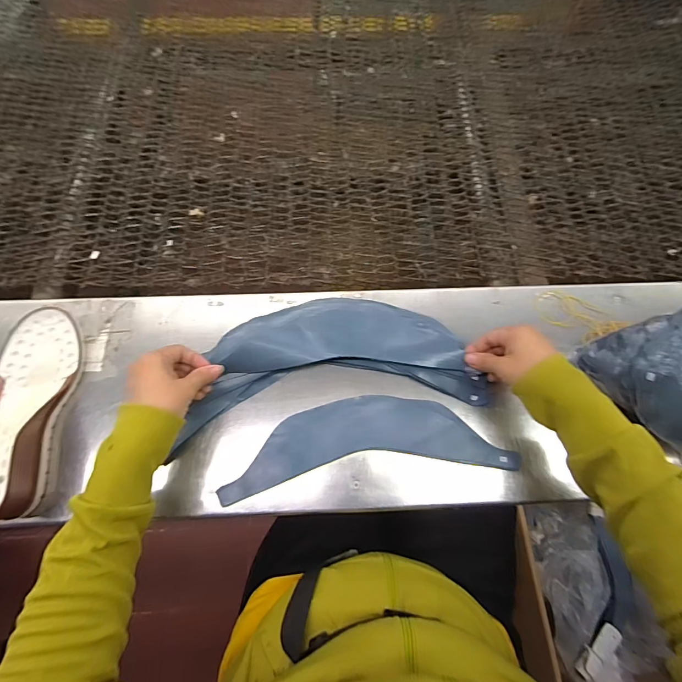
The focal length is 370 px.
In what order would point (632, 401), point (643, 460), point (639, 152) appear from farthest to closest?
1. point (639, 152)
2. point (632, 401)
3. point (643, 460)

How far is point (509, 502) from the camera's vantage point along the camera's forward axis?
420 millimetres

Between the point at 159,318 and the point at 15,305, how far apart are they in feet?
0.596

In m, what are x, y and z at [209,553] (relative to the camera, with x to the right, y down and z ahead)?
(-0.375, 0.603, 1.066)

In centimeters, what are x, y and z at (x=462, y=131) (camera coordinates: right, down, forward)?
(20.6, -35.4, 63.4)

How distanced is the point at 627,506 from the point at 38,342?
62.3cm

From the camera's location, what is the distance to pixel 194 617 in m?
1.028

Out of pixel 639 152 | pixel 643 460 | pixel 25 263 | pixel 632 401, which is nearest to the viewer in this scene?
pixel 643 460

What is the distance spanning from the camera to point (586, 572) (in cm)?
85.0

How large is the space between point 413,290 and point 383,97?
396 millimetres

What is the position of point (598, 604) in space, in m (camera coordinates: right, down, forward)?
(0.557, 0.569, 0.810)

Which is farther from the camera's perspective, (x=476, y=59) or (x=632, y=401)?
(x=476, y=59)

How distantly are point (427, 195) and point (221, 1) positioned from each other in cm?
59.0

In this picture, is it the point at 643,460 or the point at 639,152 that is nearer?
the point at 643,460

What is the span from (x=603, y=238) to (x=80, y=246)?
2.517 ft

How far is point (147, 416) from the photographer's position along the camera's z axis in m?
0.338

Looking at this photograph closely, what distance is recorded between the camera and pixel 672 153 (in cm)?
62.1

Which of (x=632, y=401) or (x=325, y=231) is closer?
(x=632, y=401)

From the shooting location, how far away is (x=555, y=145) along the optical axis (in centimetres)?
62.9

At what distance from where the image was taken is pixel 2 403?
0.420 metres

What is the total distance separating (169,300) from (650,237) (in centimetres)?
70.3

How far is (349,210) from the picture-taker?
0.577m

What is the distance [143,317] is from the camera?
1.558 ft
